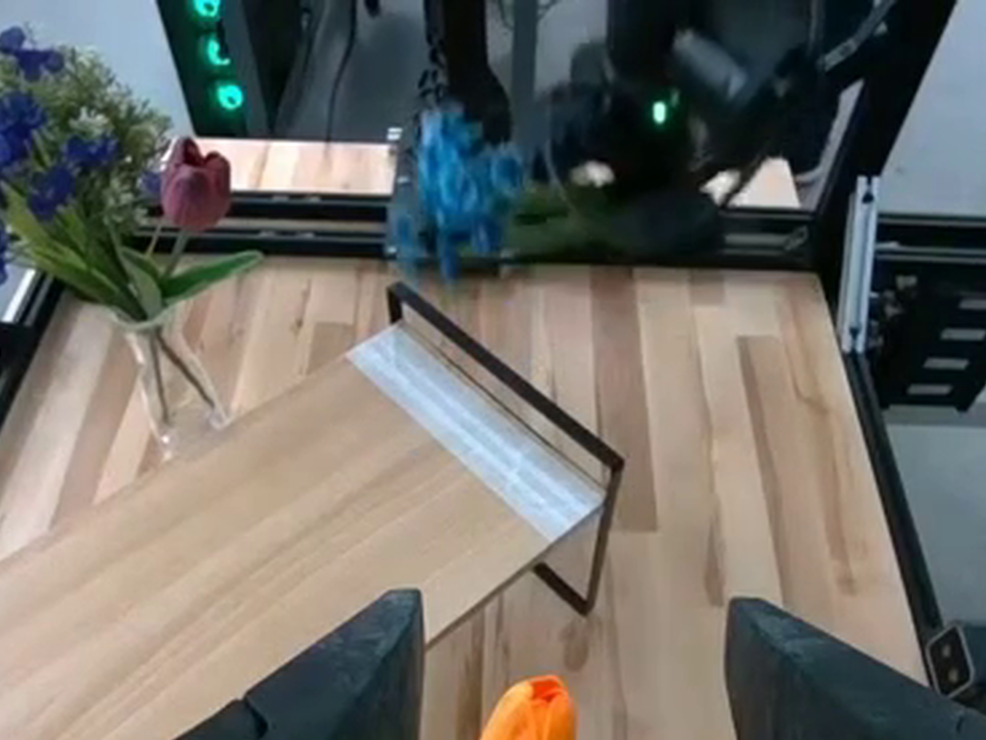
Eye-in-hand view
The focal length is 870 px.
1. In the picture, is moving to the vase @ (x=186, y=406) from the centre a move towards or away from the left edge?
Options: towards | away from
towards
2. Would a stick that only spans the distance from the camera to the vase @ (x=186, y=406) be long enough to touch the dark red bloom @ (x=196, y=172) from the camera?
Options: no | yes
yes
